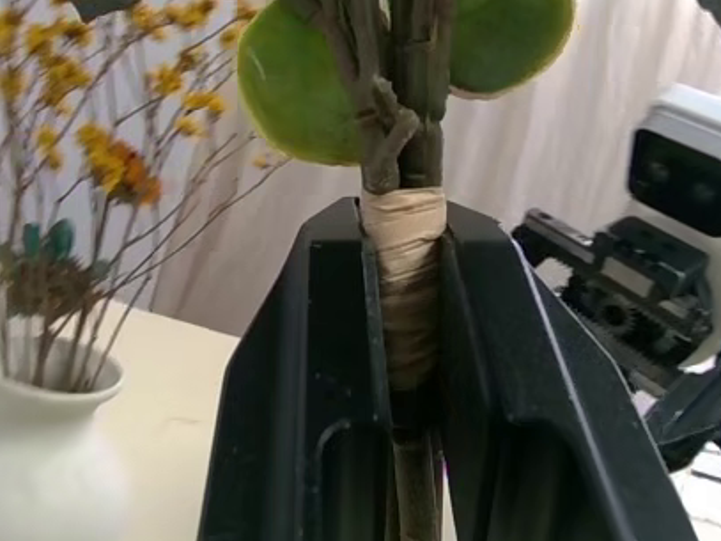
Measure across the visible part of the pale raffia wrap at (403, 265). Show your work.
Actual size ≈ 2.3 cm
Edges: (403, 190), (403, 389)
Size in the image = 389 - 190 = 199 px
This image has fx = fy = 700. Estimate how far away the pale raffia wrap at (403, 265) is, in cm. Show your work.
Depth = focal length · actual size / size in the image = 700 · 2.3 / 199 = 8.1 cm
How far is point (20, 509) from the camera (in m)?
0.21
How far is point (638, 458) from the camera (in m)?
0.06
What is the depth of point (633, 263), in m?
0.25
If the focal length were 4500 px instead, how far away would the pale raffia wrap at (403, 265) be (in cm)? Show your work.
Depth = focal length · actual size / size in the image = 4500 · 2.3 / 199 = 52.0 cm
